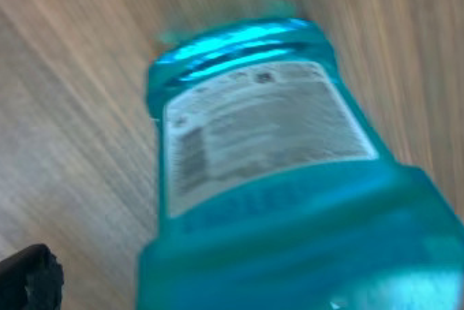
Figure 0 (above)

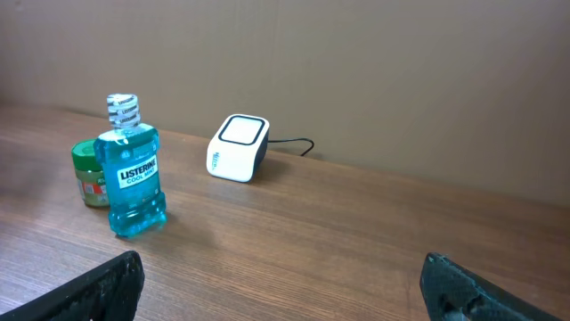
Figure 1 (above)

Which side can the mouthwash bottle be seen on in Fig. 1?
Left
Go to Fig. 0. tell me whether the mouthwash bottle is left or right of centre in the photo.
Right
